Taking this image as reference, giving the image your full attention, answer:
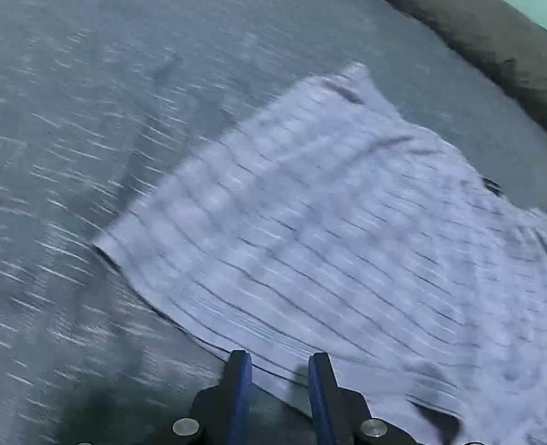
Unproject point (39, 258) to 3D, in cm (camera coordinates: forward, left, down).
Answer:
(10.3, 8.4, 1.0)

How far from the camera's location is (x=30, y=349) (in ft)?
0.286

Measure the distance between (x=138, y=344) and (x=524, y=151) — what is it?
0.685m

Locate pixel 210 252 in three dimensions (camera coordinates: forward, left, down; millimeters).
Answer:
(136, 25, 11)

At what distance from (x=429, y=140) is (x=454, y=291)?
13.4 centimetres

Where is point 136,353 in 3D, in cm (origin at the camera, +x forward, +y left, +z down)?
(10.5, 4.7, 4.3)

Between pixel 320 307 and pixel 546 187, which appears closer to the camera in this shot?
pixel 320 307

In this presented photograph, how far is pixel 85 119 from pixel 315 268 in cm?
12.9

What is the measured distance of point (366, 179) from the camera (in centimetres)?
19.7

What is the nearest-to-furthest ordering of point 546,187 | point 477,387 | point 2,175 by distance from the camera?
point 2,175
point 477,387
point 546,187

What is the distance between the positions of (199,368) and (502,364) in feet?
0.608

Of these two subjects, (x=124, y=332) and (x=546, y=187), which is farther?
(x=546, y=187)

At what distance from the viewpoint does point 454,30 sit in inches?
26.32

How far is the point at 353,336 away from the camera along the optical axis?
0.464 ft

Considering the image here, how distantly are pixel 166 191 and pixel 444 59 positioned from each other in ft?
2.237

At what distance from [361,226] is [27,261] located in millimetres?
153

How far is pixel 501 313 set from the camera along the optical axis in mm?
195

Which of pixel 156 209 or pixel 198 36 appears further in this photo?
pixel 198 36

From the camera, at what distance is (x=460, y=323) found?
17.2 cm

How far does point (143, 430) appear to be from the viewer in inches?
3.60

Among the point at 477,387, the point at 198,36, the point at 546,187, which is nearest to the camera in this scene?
the point at 477,387

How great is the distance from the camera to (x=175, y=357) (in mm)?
110

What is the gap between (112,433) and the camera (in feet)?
0.283
